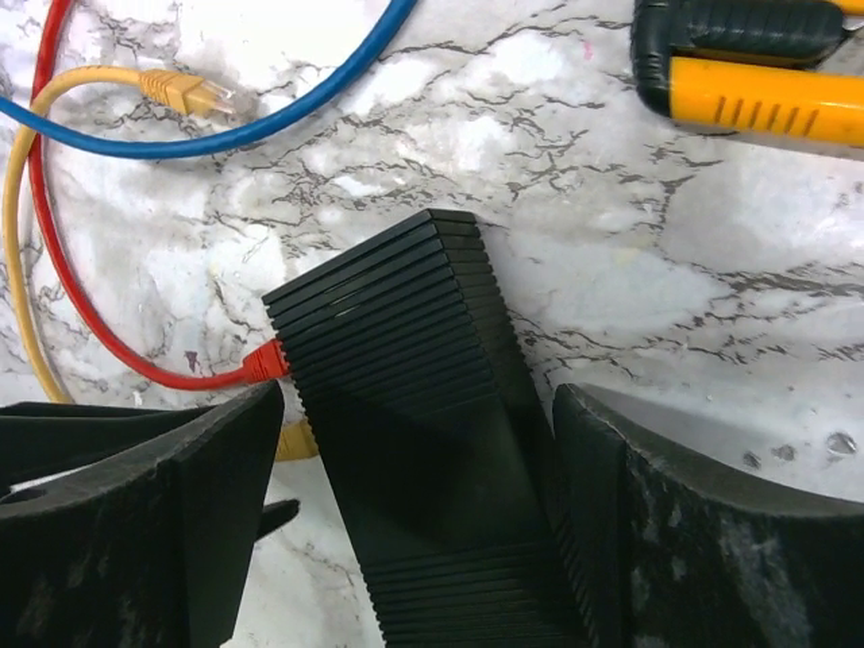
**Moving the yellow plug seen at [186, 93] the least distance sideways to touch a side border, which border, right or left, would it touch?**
left

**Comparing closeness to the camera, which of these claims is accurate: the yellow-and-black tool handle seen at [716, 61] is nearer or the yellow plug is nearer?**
the yellow-and-black tool handle is nearer

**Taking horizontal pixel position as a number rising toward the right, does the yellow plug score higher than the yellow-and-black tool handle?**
no

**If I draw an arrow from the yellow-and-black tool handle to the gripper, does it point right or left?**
left

